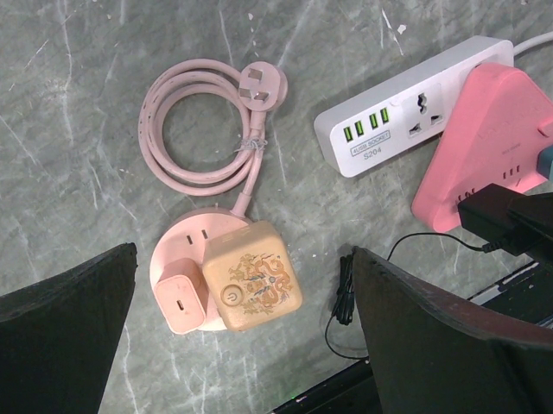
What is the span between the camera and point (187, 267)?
0.888 feet

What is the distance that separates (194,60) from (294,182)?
129 millimetres

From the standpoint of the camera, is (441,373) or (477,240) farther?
(477,240)

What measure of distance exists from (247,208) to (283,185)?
38mm

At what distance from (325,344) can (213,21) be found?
304 mm

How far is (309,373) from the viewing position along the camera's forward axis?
36.0cm

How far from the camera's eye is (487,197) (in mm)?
281

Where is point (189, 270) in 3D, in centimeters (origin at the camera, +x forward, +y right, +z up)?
(26.9, -6.3, -4.6)

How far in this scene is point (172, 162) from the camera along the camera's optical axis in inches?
11.92

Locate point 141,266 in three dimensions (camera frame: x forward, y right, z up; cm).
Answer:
(32.0, -11.9, -5.3)

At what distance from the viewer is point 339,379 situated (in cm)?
36.3

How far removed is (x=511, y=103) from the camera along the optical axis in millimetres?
279

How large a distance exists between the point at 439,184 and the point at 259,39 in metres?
0.189

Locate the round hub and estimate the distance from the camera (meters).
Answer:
(187, 237), 0.292 meters

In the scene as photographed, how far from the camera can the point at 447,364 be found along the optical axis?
77 millimetres

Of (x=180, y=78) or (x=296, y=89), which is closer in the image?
(x=180, y=78)

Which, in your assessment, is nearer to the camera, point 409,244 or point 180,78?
point 180,78

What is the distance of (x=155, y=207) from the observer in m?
0.314
